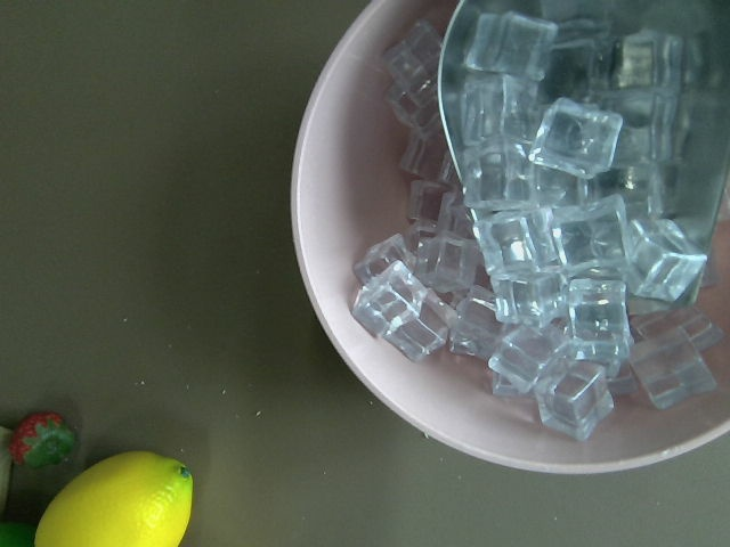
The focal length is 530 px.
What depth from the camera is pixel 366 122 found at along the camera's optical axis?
23.8cm

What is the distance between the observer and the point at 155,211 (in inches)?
12.28

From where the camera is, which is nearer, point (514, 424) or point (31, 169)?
point (514, 424)

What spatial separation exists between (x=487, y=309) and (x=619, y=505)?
15.7 cm

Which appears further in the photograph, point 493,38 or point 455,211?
point 455,211

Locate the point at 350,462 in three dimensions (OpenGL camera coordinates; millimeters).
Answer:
(-9, -112, -309)

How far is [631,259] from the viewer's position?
0.629ft

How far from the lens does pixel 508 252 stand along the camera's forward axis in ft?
0.670

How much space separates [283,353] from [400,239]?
0.107 metres

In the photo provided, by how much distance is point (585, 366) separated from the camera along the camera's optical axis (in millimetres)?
213

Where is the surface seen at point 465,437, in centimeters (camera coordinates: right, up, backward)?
(3.9, -6.5, -20.7)

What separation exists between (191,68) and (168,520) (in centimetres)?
25.0

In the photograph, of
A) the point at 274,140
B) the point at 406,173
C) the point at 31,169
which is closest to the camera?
the point at 406,173

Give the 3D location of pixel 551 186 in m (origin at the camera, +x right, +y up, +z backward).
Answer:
(0.071, 0.033, -0.202)

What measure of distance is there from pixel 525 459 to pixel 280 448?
0.163 m

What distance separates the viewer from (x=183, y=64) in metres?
0.303

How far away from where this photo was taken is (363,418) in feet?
1.004

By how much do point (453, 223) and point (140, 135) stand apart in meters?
0.194

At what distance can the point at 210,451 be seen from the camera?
0.320 meters

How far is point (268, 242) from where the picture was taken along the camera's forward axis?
0.305 meters

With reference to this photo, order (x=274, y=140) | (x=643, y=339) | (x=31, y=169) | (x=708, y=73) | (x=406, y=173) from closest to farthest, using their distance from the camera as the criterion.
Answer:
(x=708, y=73) → (x=643, y=339) → (x=406, y=173) → (x=274, y=140) → (x=31, y=169)

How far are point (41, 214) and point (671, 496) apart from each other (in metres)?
0.400
